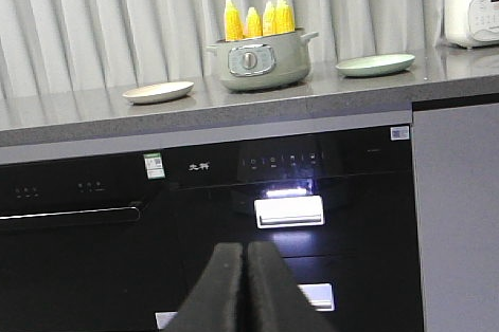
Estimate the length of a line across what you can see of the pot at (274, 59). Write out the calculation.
Actual span ≈ 23.2 cm
Edges: (218, 68), (307, 54)
Span in pixels = √((307 − 218)² + (68 − 54)²) = 90 px
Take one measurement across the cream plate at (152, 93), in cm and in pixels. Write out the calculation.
Actual span ≈ 19.0 cm
Edges: (127, 98), (191, 87)
Span in pixels = √((191 − 127)² + (98 − 87)²) = 65 px
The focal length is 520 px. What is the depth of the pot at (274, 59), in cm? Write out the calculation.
Distance from the camera = focal length × actual span ÷ span in pixels = 520 × 23.2 ÷ 90 = 134.0 cm
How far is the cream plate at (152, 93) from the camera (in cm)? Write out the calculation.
Distance from the camera = focal length × actual span ÷ span in pixels = 520 × 19.0 ÷ 65 = 152.0 cm
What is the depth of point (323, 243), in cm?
129.8
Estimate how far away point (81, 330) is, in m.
1.47
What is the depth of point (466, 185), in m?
1.20
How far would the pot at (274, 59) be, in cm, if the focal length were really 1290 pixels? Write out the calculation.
Distance from the camera = focal length × actual span ÷ span in pixels = 1290 × 23.2 ÷ 90 = 332.5 cm
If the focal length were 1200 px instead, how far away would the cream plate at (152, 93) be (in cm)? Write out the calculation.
Distance from the camera = focal length × actual span ÷ span in pixels = 1200 × 19.0 ÷ 65 = 350.8 cm
